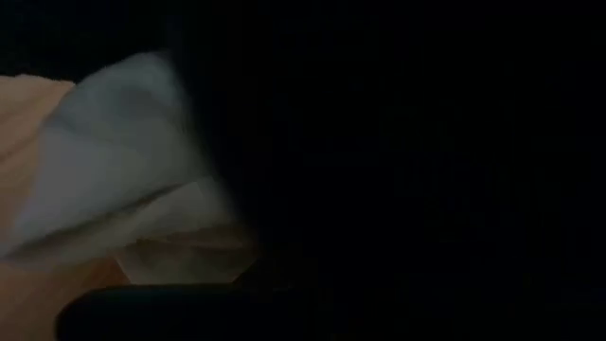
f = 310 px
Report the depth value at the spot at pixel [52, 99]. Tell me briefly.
Looks like 18.8 centimeters.
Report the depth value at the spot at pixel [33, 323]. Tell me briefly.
Looks like 12.4 centimeters.
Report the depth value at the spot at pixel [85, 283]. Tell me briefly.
Looks like 13.6 centimeters.
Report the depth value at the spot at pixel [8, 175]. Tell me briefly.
Looks like 15.4 centimeters.
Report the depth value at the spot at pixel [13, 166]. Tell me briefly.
Looks like 15.8 centimeters.
